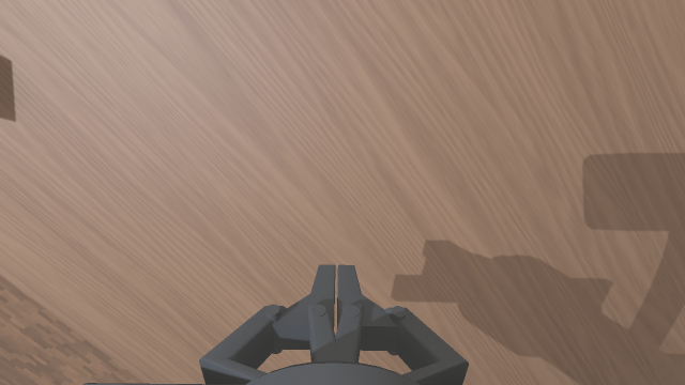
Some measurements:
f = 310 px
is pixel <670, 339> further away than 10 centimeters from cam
yep

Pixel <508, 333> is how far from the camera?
approximately 24.7 centimeters

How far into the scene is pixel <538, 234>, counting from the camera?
approximately 21.8 centimeters

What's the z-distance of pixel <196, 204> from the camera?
approximately 21.4 centimeters

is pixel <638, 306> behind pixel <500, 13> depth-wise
yep

